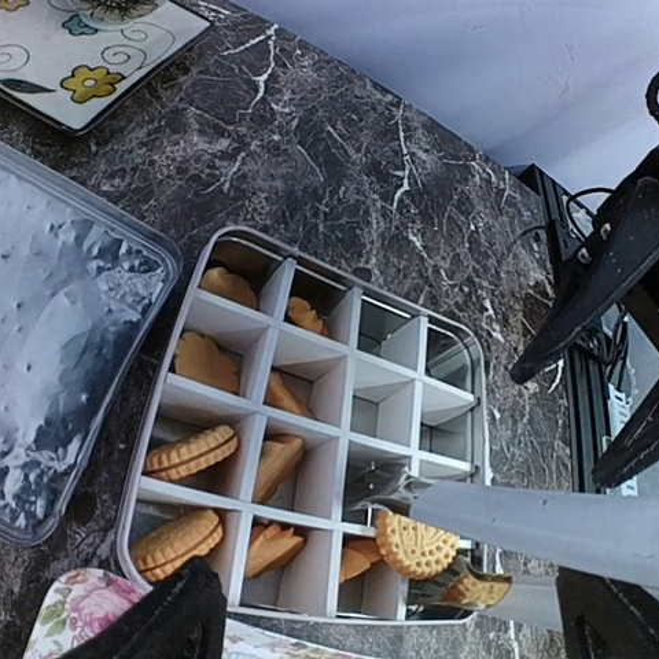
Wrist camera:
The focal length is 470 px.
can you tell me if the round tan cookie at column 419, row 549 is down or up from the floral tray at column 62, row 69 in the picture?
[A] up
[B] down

B

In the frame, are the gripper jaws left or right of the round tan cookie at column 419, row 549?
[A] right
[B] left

B

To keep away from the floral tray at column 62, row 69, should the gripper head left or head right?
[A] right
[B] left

A

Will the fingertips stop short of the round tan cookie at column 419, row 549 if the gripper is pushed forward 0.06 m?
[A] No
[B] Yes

B

